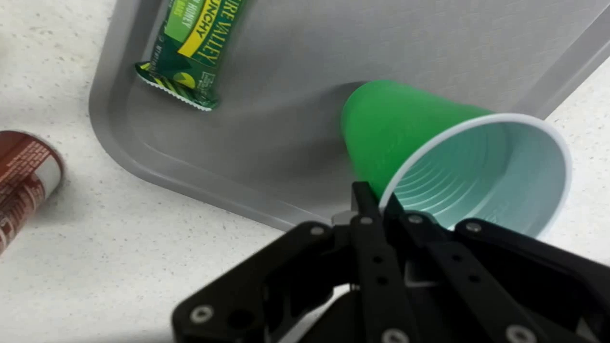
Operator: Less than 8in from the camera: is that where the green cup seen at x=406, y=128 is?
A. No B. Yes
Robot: B. Yes
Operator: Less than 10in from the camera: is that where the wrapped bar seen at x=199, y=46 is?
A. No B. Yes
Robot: B. Yes
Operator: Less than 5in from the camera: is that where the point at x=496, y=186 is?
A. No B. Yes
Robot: A. No
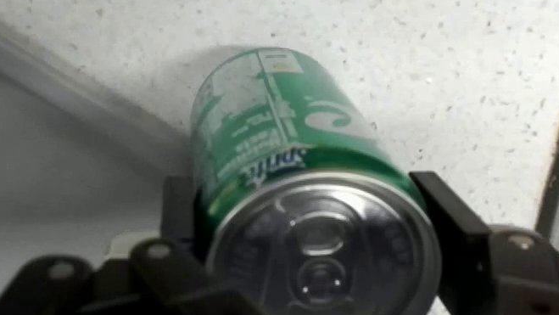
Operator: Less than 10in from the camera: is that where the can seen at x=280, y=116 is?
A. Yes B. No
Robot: A. Yes
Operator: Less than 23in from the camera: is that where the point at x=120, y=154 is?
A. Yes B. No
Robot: A. Yes
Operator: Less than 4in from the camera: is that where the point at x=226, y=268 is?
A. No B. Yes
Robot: A. No
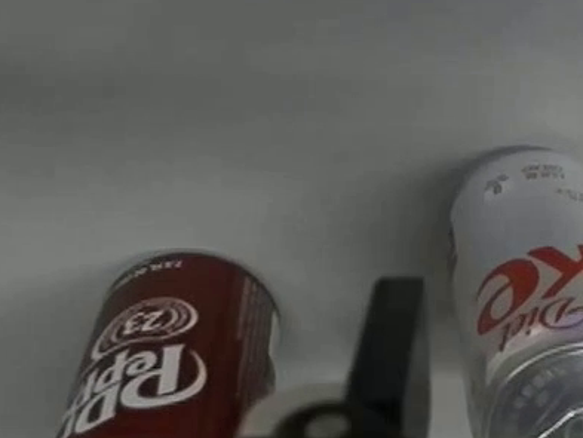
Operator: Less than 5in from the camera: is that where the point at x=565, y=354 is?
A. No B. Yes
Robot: A. No
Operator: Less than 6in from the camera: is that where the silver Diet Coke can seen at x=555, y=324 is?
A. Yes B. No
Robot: B. No
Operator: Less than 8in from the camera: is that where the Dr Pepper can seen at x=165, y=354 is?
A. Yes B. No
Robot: B. No
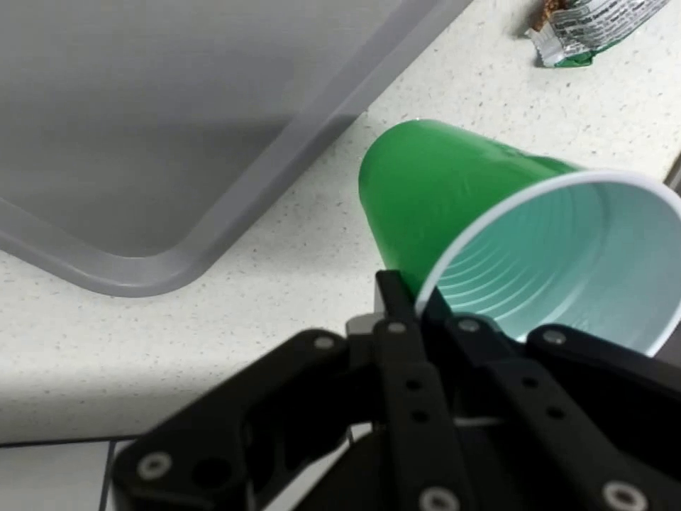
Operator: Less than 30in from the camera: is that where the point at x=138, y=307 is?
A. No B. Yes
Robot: B. Yes
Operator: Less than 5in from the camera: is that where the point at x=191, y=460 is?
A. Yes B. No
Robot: A. Yes
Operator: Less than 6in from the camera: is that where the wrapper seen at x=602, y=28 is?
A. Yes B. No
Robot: B. No
